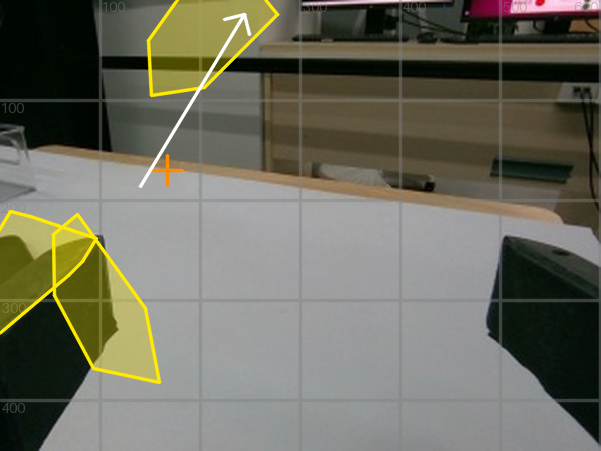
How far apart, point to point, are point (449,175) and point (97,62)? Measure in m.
1.28 m
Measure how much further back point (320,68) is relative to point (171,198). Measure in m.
0.67 m
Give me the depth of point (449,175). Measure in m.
1.46 m
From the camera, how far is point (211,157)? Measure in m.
1.68 m
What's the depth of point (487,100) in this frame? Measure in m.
1.32 m
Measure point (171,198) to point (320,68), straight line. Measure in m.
0.80 m
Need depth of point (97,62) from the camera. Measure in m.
1.34 m
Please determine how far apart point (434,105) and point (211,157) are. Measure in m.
0.87 m
